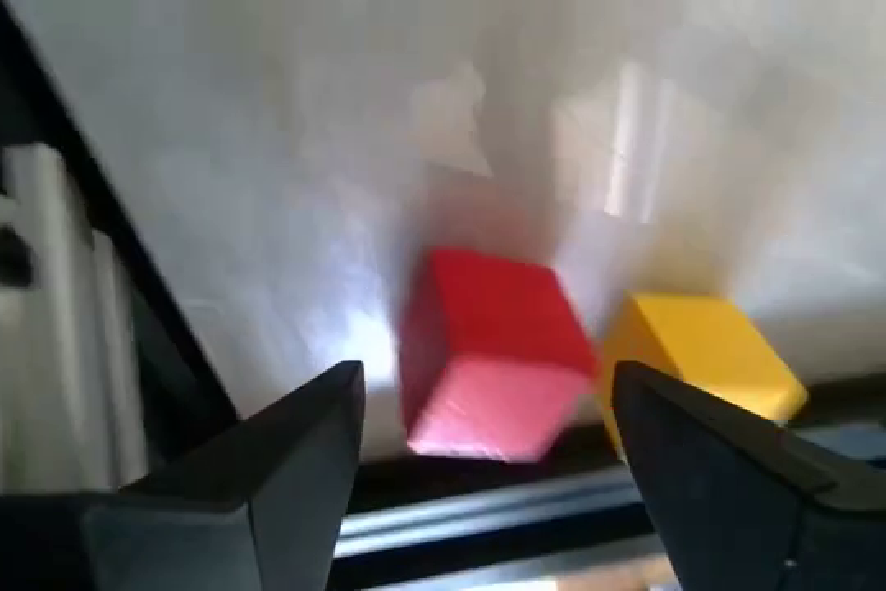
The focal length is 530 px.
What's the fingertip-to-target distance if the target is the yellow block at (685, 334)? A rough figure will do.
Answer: It's 5 cm.
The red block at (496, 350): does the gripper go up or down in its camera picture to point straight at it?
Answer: Up, in the camera frame.
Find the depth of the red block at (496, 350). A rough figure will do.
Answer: 10 cm or so.
